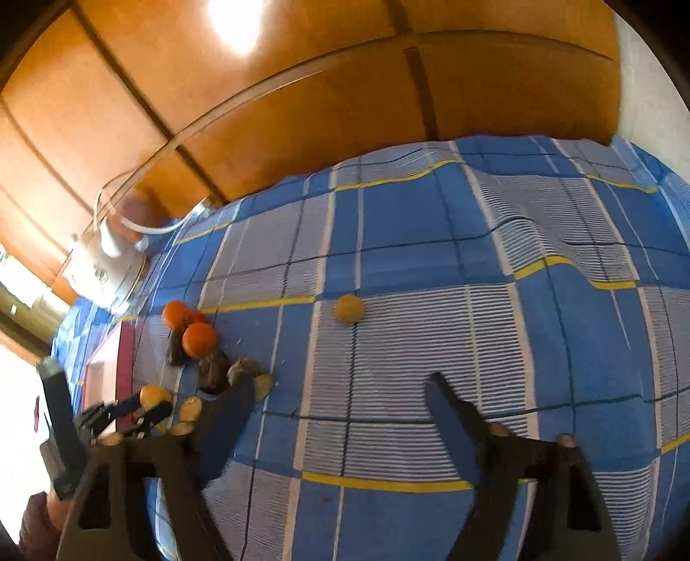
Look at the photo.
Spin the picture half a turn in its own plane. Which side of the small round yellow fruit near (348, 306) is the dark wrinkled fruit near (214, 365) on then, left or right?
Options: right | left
right
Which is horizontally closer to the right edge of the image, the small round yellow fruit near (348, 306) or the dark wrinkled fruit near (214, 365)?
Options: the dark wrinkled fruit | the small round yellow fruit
the small round yellow fruit
